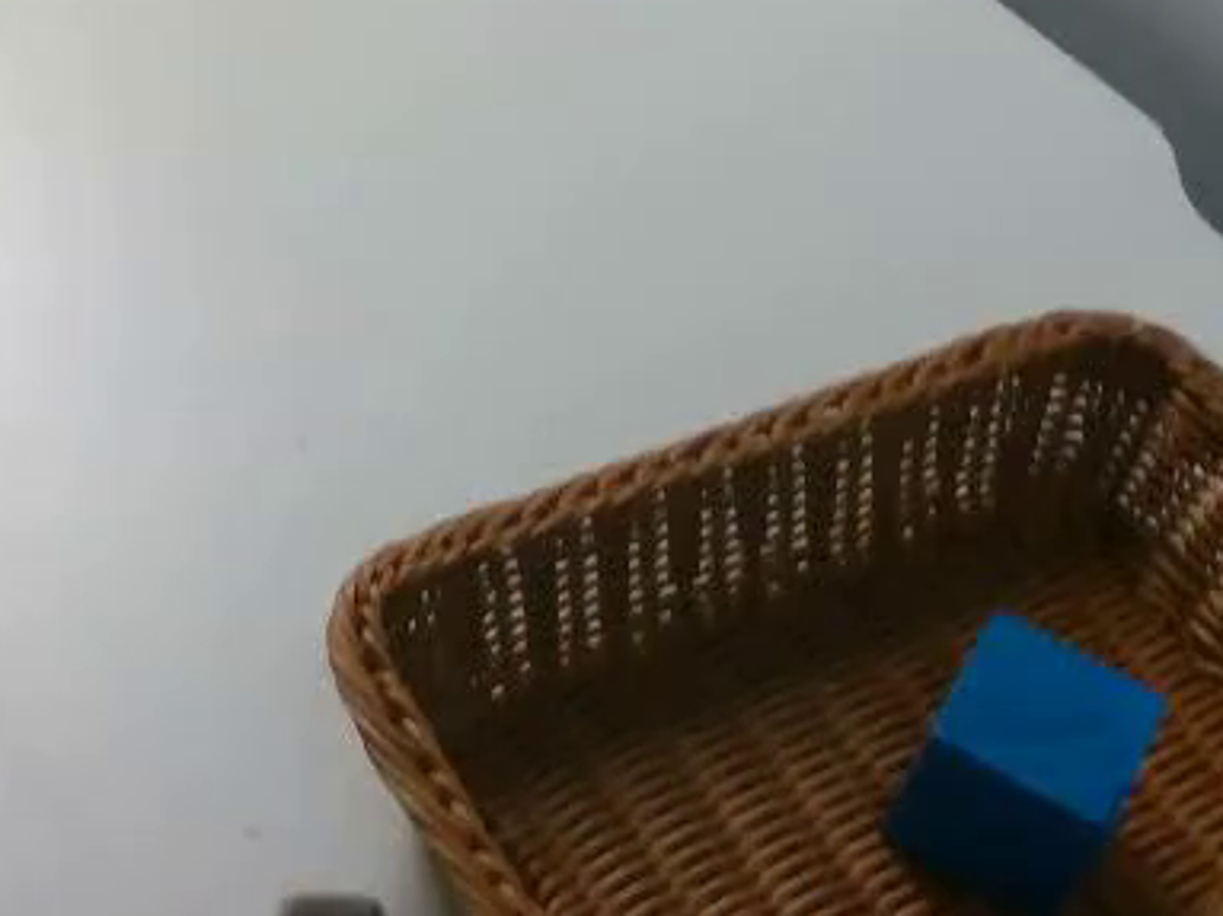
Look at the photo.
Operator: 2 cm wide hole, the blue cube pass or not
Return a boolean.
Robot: False
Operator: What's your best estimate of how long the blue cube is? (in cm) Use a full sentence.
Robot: The real-world length of the blue cube comes to approximately 6.5 cm.
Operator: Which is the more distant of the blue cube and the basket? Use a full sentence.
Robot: Of the blue cube and the basket, the one with the larger depth is the basket.
